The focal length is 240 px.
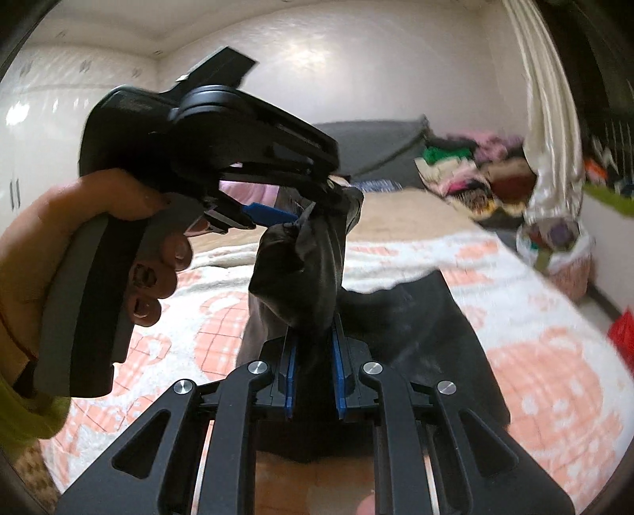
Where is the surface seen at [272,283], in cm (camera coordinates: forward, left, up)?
(10.5, 1.9, -1.0)

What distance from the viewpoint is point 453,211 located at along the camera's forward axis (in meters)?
1.00

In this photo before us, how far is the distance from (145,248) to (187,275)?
20.77 inches

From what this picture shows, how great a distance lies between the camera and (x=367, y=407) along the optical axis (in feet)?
0.21

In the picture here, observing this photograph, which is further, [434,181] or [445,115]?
[445,115]

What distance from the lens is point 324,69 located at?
1.81 m

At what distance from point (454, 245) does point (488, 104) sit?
7.257 ft

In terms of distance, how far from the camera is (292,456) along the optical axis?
0.536 ft

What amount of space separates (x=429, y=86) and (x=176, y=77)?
2840mm

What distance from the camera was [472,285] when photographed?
0.40 meters

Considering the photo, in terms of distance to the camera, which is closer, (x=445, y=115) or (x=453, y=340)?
(x=453, y=340)

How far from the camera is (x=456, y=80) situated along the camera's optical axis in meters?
1.57

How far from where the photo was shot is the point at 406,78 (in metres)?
1.69

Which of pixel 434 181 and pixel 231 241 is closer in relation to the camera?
pixel 231 241

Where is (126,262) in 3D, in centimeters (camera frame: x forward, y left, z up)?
(9.3, 9.4, -0.1)

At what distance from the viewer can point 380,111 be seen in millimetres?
1870

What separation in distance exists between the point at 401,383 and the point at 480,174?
1.71 metres

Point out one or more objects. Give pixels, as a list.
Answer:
- garment (301, 273)
